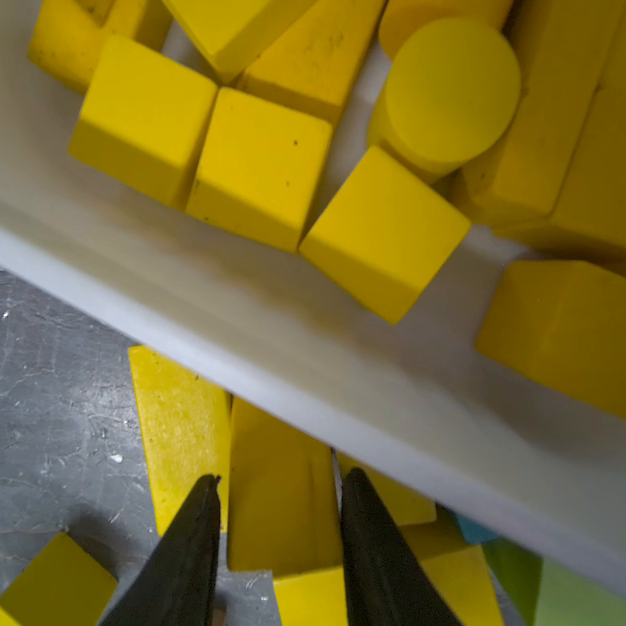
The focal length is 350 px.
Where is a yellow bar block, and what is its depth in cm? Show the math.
Location: (275, 527)
Edge pixels: (232, 486), (335, 489)
Size in pixels = √((335 − 232)² + (489 − 486)²) = 103 px
Actual size ≈ 2.7 cm
Depth = focal length × actual size ÷ size in pixels = 350 × 2.7 ÷ 103 = 9.2 cm
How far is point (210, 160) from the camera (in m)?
0.087
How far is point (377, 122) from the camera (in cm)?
9.4
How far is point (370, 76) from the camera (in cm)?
10.9
